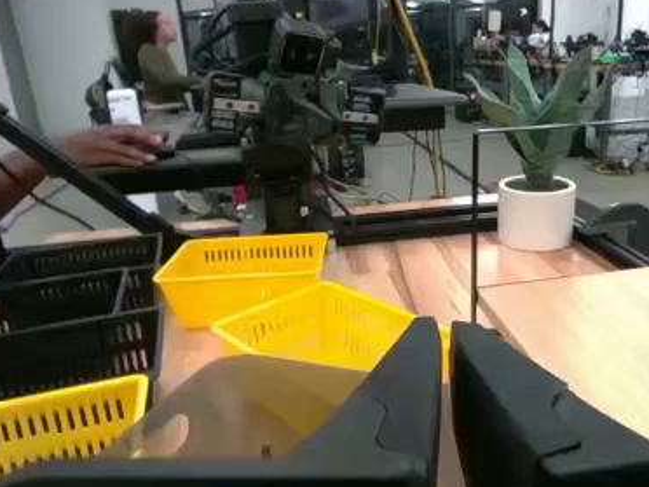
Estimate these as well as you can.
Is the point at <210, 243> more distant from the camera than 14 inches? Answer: yes
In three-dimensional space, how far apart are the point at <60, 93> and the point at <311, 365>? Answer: 189.7 inches
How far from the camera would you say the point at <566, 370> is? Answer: 13.0 inches
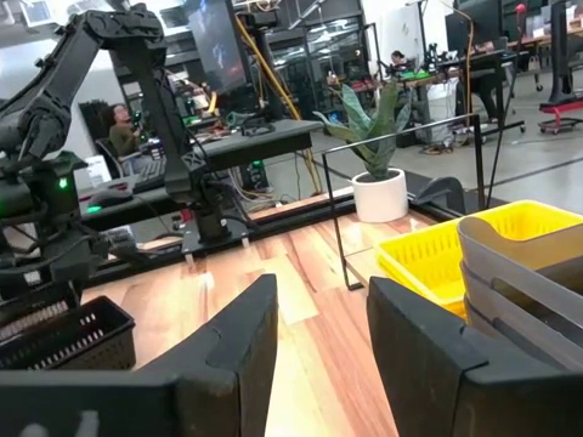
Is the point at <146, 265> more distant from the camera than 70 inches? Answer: no
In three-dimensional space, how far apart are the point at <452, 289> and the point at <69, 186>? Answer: 18.9 inches
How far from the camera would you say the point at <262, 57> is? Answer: 53.1 inches
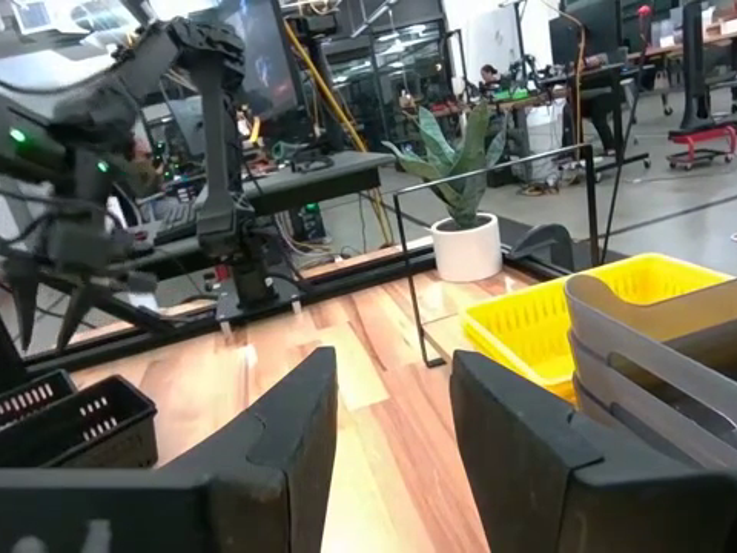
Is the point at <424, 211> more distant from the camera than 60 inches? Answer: yes
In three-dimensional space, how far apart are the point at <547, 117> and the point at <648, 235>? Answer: 57.3 inches
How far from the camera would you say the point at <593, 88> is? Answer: 144.8 inches
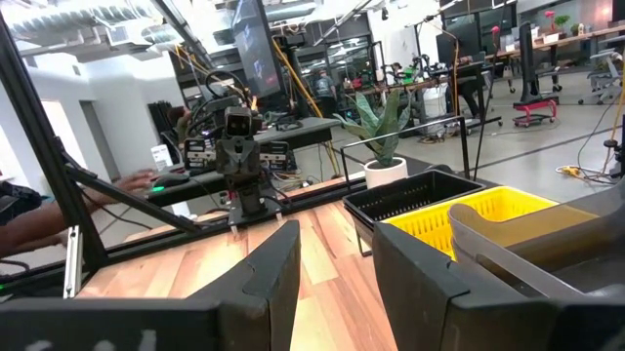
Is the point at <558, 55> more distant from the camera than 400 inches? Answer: no
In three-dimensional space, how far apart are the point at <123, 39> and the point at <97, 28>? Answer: 12.1 inches
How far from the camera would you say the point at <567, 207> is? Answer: 9.6 inches
